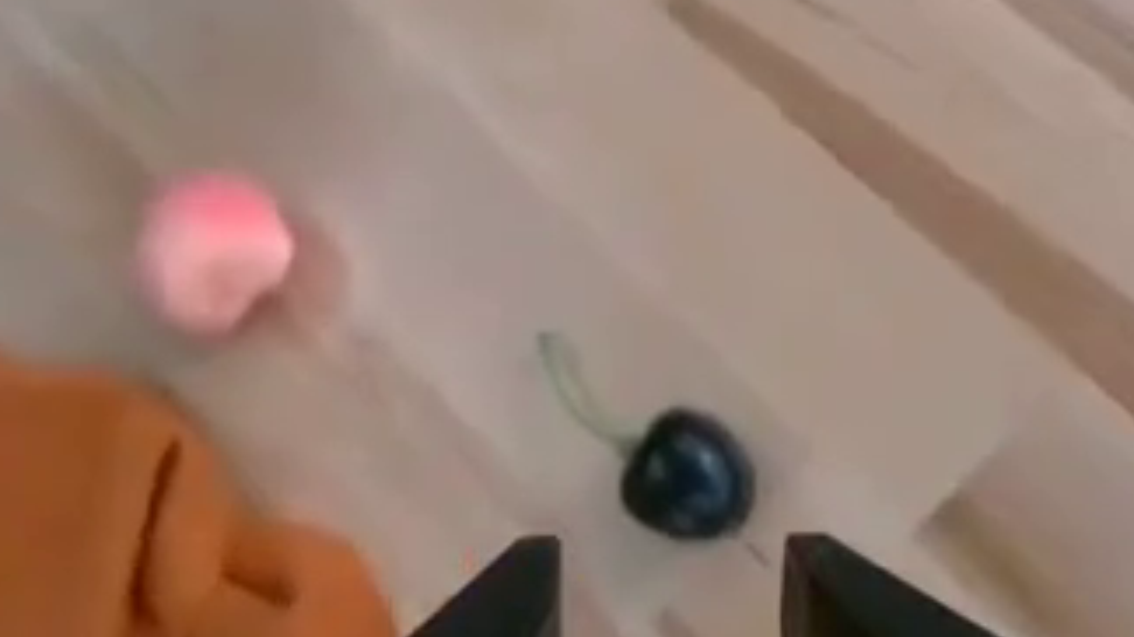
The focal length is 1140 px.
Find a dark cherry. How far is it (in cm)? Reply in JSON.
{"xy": [684, 488], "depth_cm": 20.6}
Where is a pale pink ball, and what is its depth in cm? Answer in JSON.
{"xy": [218, 246], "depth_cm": 23.2}
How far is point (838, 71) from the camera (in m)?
0.23
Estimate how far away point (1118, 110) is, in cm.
21.4
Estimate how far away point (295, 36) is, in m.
0.26
